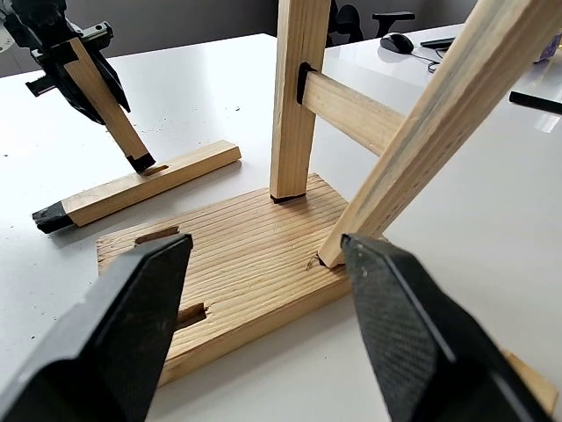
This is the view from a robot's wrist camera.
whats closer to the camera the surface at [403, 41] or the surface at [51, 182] the surface at [51, 182]
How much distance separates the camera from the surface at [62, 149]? approx. 380 mm
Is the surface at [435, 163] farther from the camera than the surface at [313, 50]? no
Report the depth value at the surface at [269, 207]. approx. 264 mm
